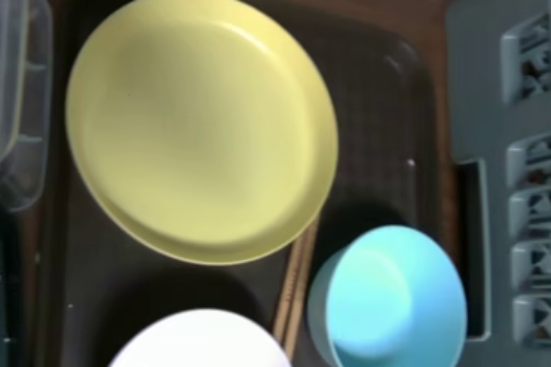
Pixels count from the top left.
Any idea how wide the round yellow plate at pixel [204, 131] is?
[A] 0.183 m
[B] 0.114 m
[C] 0.294 m
-> [A]
Hey, which is nearer the camera, the light blue bowl at pixel [385, 297] or the white bowl at pixel [211, 364]?
[A] the white bowl
[B] the light blue bowl
-> [A]
what is distance between the white bowl at pixel [211, 364] and the light blue bowl at pixel [385, 297]
[A] 0.066 m
[B] 0.153 m
[C] 0.234 m
[D] 0.101 m
-> [B]
